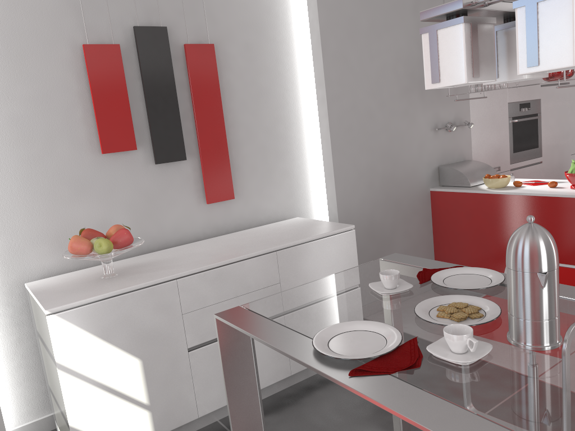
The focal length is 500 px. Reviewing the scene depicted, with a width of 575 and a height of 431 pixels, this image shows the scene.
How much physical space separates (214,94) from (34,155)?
112 centimetres

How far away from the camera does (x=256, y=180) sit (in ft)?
11.4

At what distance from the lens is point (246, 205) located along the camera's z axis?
3.46m

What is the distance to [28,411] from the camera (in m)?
2.76

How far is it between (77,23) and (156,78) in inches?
19.8

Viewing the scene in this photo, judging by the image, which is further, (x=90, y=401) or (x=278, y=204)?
(x=278, y=204)

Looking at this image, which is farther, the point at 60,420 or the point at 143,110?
the point at 143,110

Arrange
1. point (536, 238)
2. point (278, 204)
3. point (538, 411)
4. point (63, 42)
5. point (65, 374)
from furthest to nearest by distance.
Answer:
1. point (278, 204)
2. point (63, 42)
3. point (65, 374)
4. point (536, 238)
5. point (538, 411)

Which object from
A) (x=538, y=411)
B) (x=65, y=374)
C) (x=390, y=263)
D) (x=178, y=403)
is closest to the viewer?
(x=538, y=411)

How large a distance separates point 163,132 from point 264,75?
876 millimetres

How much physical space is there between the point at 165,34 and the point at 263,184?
1167 mm

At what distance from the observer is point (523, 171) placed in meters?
5.04

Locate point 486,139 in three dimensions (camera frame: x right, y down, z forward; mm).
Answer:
(1855, -709, 4640)

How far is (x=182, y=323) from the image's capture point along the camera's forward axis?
251 cm

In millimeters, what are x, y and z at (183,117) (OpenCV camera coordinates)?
(-654, -619, 3144)

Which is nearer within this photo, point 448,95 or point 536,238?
point 536,238

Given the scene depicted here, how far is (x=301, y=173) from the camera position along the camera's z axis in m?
3.71

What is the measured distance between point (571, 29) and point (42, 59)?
2630mm

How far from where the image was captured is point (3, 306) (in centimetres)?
265

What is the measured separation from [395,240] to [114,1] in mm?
2630

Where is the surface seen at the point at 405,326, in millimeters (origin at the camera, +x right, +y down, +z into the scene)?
(302, 283, 1271)

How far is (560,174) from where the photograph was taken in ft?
17.9

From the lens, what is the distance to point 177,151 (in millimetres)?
3073
